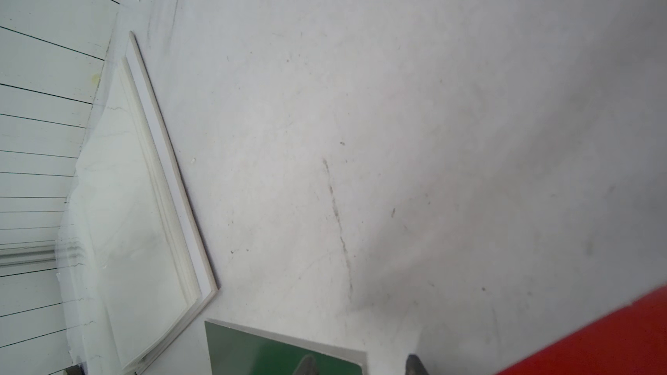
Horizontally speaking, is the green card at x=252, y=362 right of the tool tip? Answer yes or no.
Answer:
No
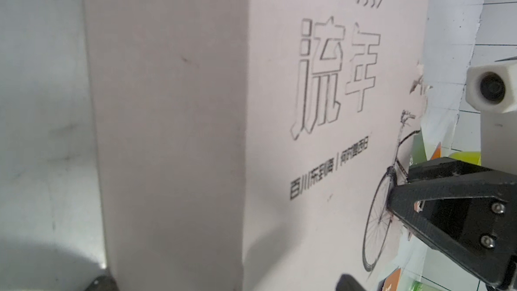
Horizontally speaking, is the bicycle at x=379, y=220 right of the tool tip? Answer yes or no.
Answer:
Yes
